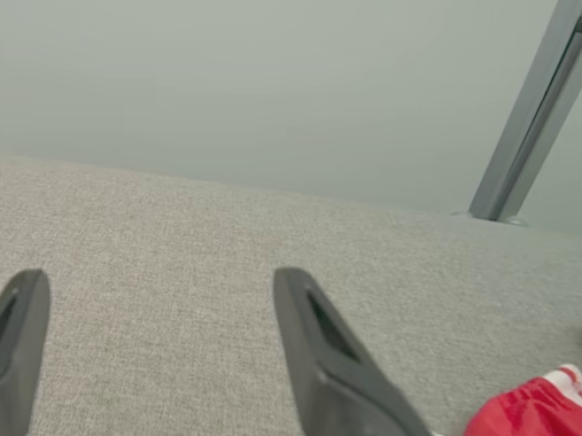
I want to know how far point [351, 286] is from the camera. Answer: 331 mm
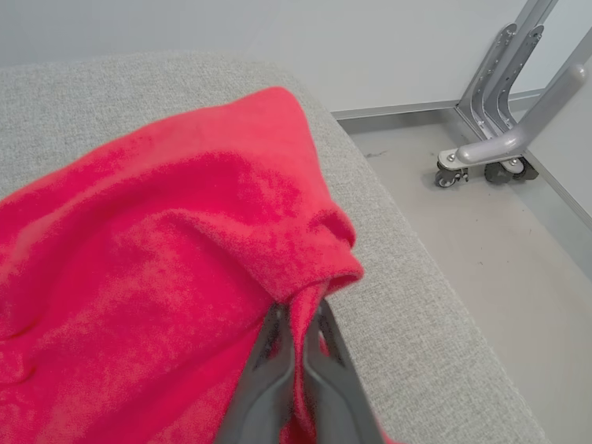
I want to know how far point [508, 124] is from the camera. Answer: 857 mm
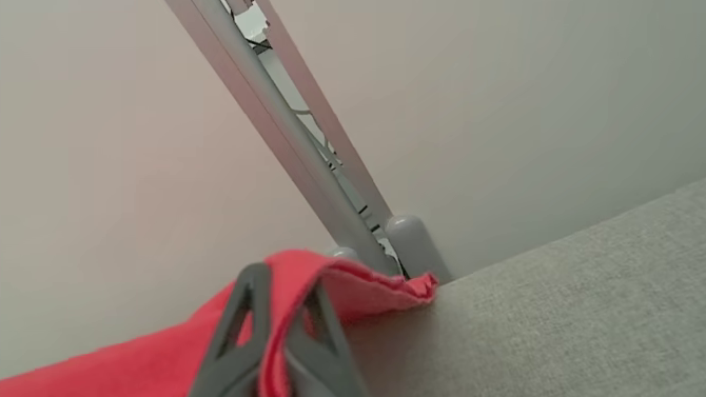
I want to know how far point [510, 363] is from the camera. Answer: 217 mm
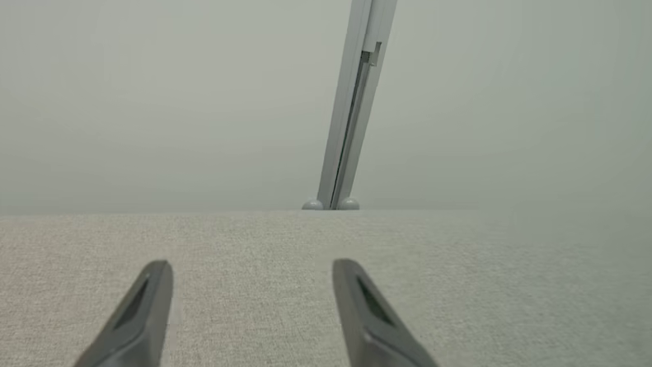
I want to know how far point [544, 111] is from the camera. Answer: 808 mm
